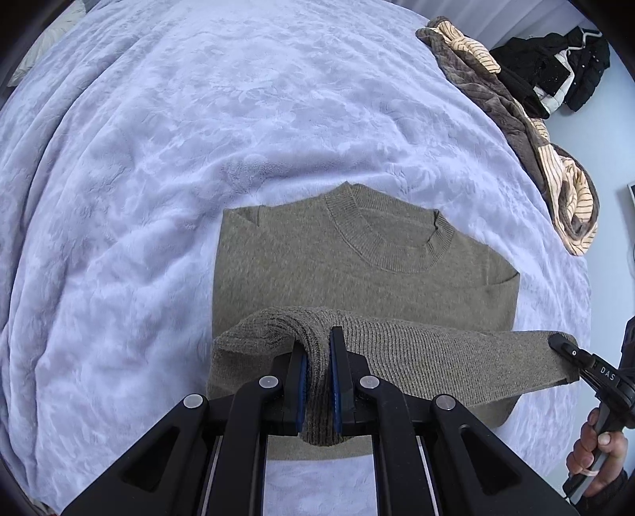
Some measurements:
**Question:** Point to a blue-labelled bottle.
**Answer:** I don't see a blue-labelled bottle.

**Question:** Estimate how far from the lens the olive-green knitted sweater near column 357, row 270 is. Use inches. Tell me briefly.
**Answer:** I'd estimate 10.2 in.

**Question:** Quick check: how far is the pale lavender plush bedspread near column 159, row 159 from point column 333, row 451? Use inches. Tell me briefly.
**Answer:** Just about 15.7 in.

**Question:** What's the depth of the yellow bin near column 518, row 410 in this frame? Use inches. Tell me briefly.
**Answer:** I don't see the yellow bin anywhere in the frame.

